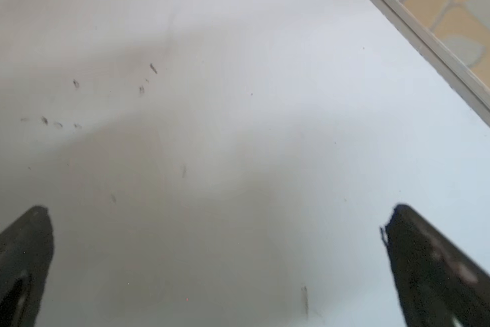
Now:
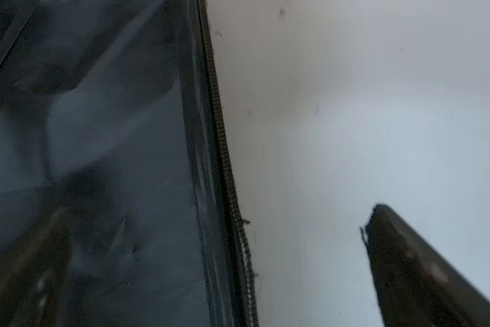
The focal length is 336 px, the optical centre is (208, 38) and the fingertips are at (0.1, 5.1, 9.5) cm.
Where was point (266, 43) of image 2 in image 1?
[128, 121]
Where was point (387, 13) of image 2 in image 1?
[234, 67]
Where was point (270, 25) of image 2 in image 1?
[131, 103]
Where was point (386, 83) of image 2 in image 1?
[244, 124]
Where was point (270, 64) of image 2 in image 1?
[134, 139]
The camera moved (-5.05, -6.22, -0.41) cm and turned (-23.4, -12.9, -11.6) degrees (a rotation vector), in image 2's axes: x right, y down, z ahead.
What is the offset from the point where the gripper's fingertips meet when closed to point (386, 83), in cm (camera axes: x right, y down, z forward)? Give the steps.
Match in image 1: (244, 124)
Lens distortion: small
Without the rotation = (244, 124) rotated by (23.4, 12.9, 11.6) degrees = (318, -1)
Shift in y = -1 - 83 = -84 px
Pixels from centre = -1 - 38 = -39 px
Depth = (focal length · move down - pixels from centre · move ahead) / shift = (336 · (-6.22) - (-39) · (-0.41)) / (-84) = (-2089.92 - 15.99) / (-84) = -2105.91 / (-84) = 25.1 cm
Right of the camera ≈ 13.4 cm
Down from the camera ≈ 3.1 cm
From the fingertips = (right, down, depth) - fingertips = (13.4, 3.1, 25.1) - (0.1, 5.1, 9.5) = (13.3, -2.0, 15.6) cm
If I closed now, would that point be between the fingertips? no
